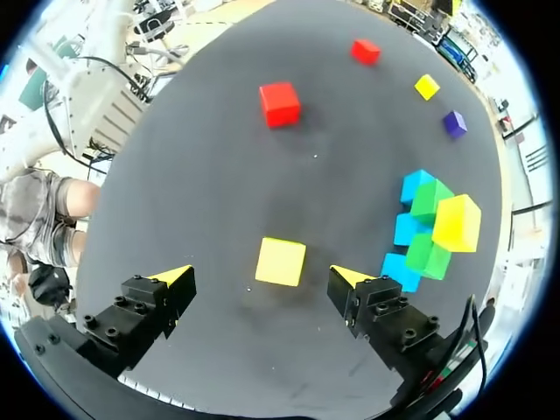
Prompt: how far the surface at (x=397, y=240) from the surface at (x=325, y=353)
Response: Approx. 13.2cm.

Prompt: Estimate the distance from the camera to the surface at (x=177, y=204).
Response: Approx. 16.1cm.

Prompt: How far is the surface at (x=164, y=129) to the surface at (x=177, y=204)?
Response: Approx. 9.1cm.

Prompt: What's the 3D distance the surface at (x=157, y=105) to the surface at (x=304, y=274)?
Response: Approx. 25.5cm.

